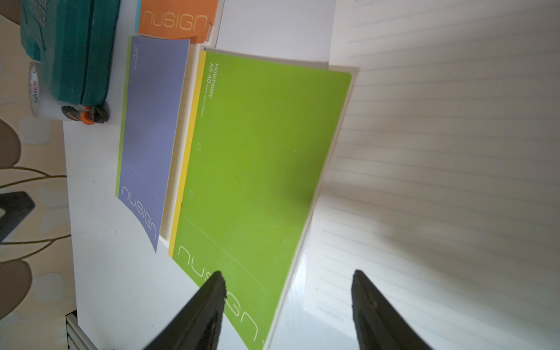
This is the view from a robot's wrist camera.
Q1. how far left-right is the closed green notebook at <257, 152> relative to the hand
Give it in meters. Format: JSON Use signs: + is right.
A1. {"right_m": -0.020}

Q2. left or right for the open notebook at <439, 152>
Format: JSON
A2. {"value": "right"}

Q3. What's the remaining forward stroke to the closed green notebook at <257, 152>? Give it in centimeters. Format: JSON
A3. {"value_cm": 8.7}

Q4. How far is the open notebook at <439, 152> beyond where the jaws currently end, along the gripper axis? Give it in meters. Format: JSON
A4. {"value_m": 0.035}

